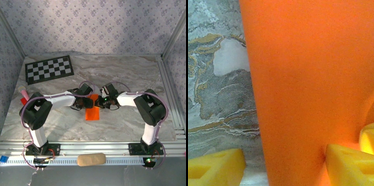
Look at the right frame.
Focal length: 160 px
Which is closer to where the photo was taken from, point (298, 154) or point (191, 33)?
Point (191, 33)
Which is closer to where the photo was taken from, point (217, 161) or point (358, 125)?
Point (217, 161)
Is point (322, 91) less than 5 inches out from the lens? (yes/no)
Yes
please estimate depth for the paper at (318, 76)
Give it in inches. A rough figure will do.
4 inches
